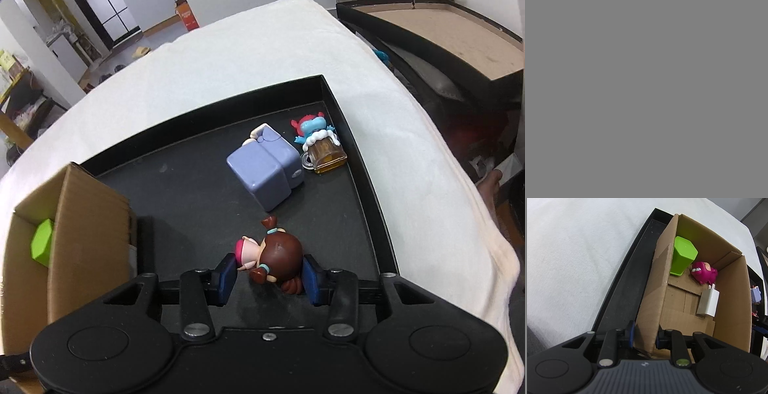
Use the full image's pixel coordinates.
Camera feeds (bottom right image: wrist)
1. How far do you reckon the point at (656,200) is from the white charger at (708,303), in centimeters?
34.5 centimeters
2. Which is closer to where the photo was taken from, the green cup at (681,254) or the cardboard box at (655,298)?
the cardboard box
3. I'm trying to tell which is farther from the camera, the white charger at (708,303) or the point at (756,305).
the point at (756,305)
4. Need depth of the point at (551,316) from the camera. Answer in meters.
0.169 meters
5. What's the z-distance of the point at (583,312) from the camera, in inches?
7.3 inches
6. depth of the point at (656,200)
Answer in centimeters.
33.3 centimeters
